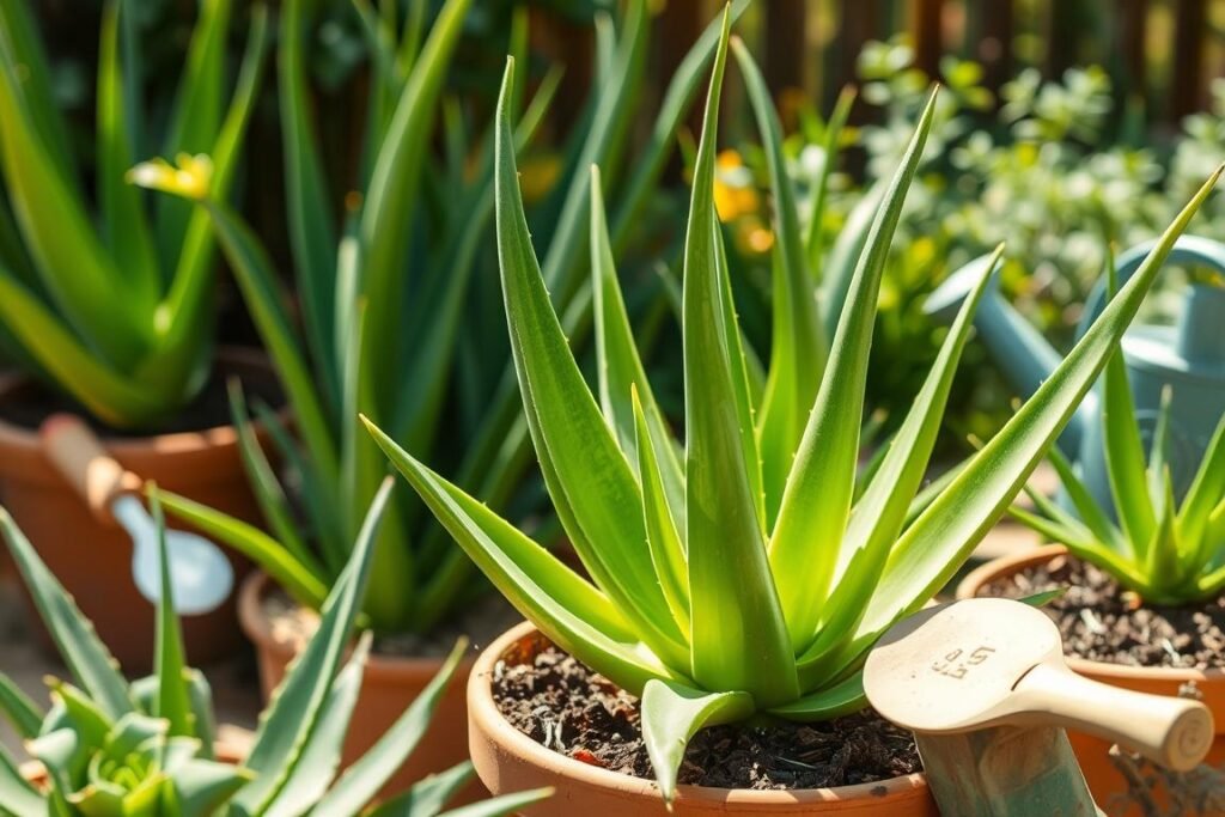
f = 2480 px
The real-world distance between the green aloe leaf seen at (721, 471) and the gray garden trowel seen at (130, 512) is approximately 0.86 meters.
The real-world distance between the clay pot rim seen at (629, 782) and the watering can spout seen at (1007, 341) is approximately 0.62 meters.
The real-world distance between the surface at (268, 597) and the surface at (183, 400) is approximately 0.37 meters.
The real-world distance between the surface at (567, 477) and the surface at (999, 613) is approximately 0.29 meters.
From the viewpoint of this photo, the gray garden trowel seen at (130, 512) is 2.19 meters away.
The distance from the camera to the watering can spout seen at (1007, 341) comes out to 1.98 meters.
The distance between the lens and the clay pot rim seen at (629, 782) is 1.51 meters.
